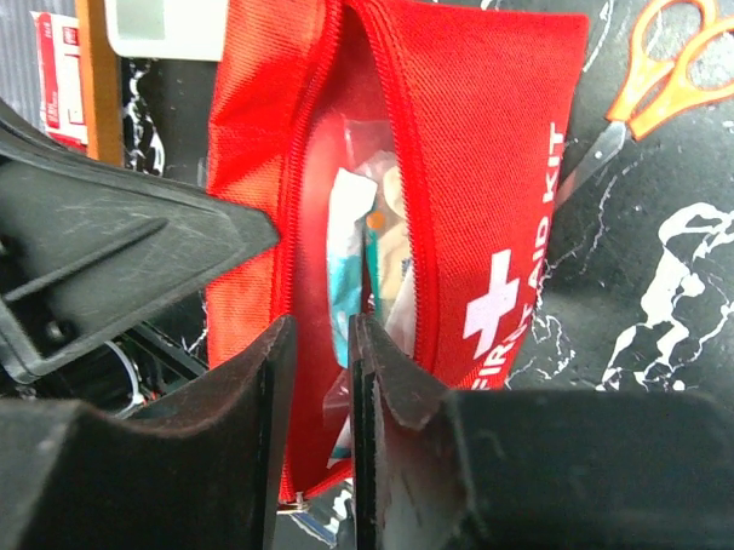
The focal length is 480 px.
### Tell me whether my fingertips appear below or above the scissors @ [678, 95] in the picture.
below

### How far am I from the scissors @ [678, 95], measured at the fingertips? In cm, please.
15 cm

